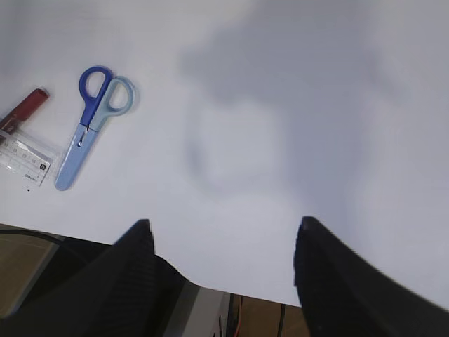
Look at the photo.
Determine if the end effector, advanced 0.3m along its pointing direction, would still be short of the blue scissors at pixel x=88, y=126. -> No
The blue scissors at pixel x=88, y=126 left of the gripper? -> Yes
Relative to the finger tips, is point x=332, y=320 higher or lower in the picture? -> Lower
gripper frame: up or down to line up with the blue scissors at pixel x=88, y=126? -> Down
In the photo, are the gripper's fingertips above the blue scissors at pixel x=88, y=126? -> No
